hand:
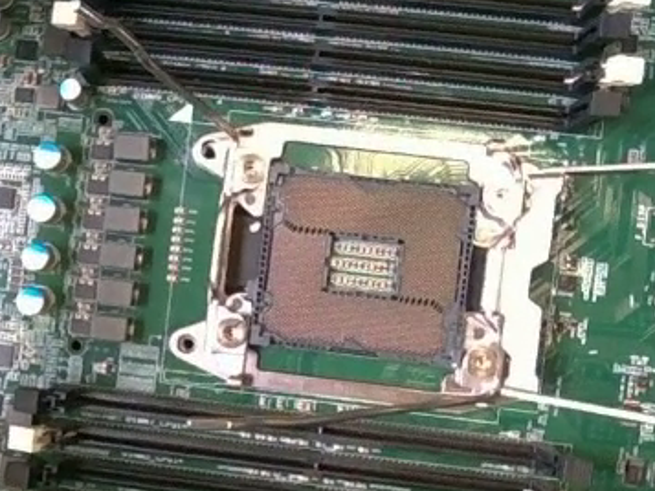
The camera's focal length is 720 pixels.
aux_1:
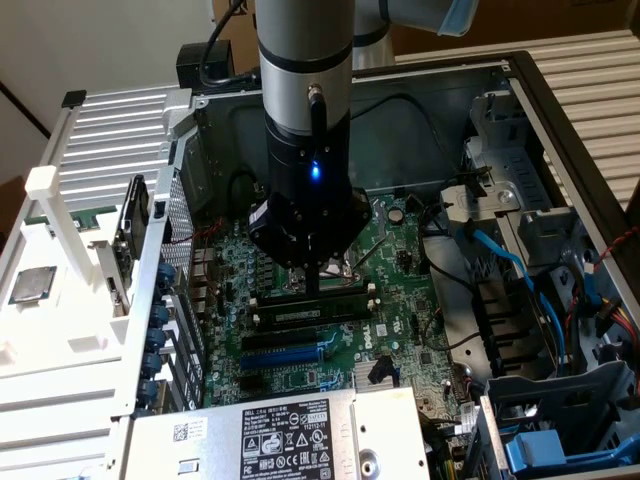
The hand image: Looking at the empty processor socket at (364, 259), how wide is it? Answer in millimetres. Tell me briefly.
The width across the empty processor socket at (364, 259) works out to 58 millimetres.
